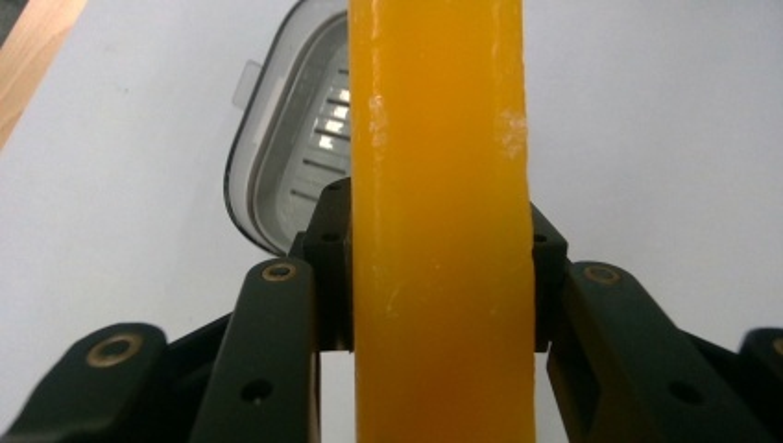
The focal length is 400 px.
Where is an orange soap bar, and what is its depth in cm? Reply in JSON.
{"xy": [444, 312], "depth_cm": 7.3}
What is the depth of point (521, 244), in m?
0.07
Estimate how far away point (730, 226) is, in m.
0.20
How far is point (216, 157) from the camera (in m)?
0.23
